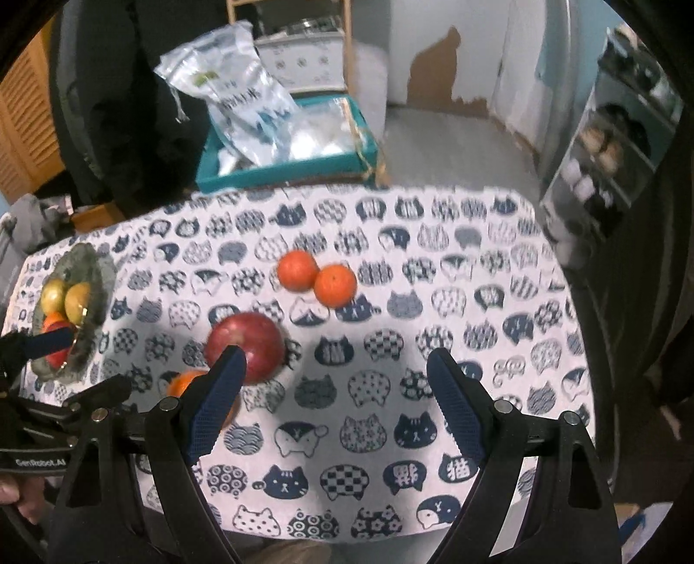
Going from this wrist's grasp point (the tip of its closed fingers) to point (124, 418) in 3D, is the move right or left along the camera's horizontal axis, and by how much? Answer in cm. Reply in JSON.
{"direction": "left", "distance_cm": 7.5}

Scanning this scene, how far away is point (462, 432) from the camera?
0.241 feet

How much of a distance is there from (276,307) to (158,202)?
0.778 m

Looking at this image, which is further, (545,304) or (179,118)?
(179,118)

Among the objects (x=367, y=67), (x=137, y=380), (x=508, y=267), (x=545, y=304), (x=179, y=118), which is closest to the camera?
(x=137, y=380)

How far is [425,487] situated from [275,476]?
0.133 metres

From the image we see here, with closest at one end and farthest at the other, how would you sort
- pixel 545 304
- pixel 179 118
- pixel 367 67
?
pixel 545 304 → pixel 179 118 → pixel 367 67

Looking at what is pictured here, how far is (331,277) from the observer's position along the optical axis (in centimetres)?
26.6

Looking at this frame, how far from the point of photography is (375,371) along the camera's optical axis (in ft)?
0.826

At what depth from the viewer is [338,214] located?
34.1 cm

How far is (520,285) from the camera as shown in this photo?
27.0 centimetres

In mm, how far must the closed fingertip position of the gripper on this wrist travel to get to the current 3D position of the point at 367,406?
133

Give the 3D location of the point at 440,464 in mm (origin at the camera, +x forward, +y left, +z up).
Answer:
(188, -95, -167)

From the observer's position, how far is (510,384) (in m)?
0.222

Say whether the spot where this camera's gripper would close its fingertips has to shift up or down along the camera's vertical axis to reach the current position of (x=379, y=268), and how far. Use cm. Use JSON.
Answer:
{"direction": "up", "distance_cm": 5.1}

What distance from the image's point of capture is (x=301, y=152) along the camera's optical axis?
0.467 metres

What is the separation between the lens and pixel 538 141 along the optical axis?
1.034 meters

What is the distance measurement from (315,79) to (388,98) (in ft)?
3.283

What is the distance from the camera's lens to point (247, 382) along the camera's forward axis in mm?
210

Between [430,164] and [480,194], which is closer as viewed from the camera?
[480,194]

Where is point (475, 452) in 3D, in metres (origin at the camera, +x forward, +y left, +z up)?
(0.061, -0.043, -0.053)

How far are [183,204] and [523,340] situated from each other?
49.1 cm

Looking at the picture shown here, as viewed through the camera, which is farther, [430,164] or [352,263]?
[430,164]

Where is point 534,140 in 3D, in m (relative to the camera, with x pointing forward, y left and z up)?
(1.064, -1.142, 0.804)

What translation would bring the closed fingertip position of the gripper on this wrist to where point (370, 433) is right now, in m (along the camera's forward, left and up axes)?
(0.084, -0.031, -0.102)

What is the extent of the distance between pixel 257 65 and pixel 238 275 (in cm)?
48.7

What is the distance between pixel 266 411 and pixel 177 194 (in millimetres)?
829
